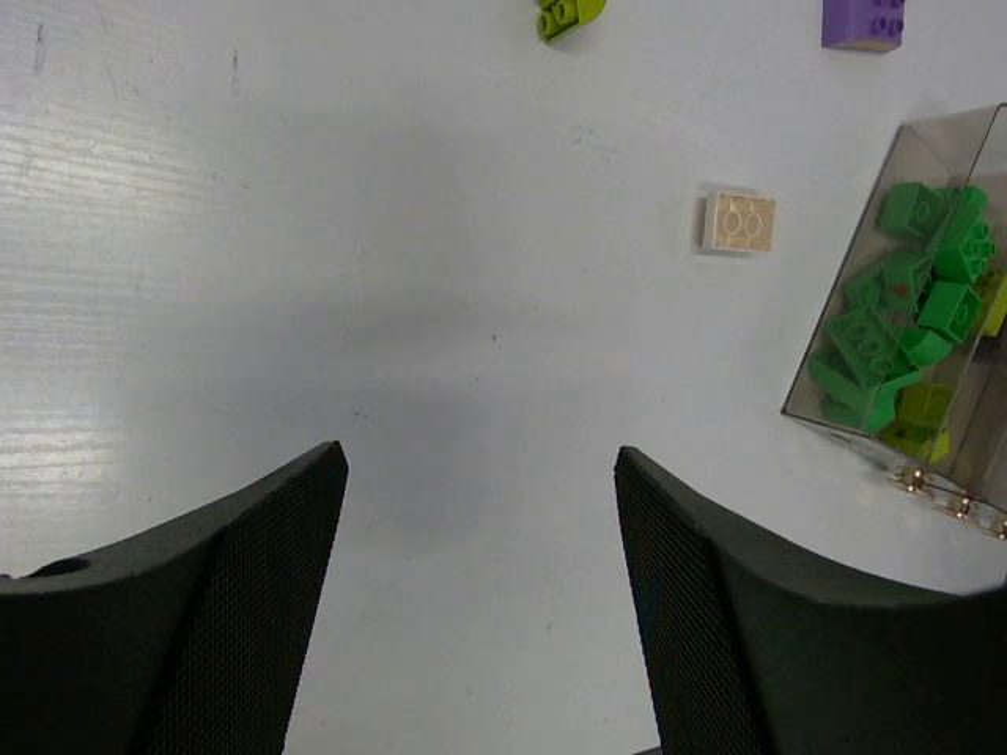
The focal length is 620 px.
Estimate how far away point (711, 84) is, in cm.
34.4
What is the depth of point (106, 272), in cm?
23.6
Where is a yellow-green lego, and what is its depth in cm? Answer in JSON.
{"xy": [557, 24], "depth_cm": 28.4}
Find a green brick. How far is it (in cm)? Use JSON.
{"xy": [952, 305], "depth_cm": 39.1}
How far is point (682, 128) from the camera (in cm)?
34.0
